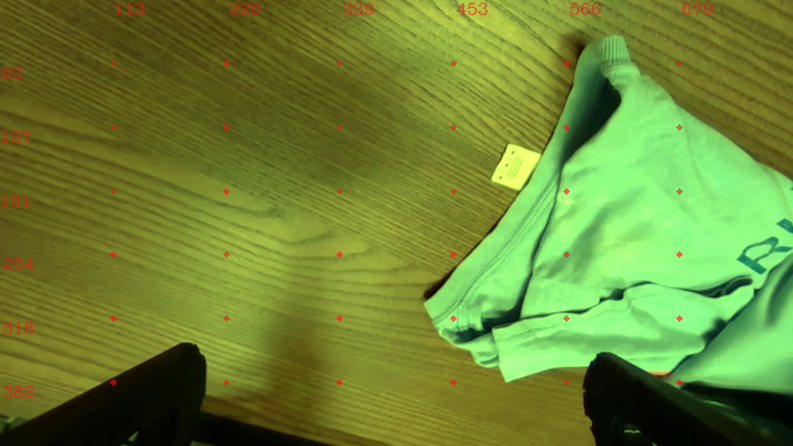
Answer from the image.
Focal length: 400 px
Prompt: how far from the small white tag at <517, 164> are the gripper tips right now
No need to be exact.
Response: 19 centimetres

